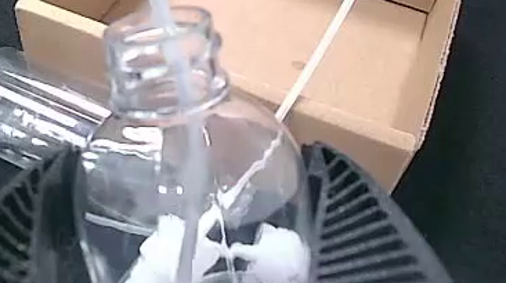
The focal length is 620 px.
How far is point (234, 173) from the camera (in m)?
0.11
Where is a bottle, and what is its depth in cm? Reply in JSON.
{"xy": [177, 123], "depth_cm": 11.1}
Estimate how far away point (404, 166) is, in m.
0.21
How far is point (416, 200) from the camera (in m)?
0.25
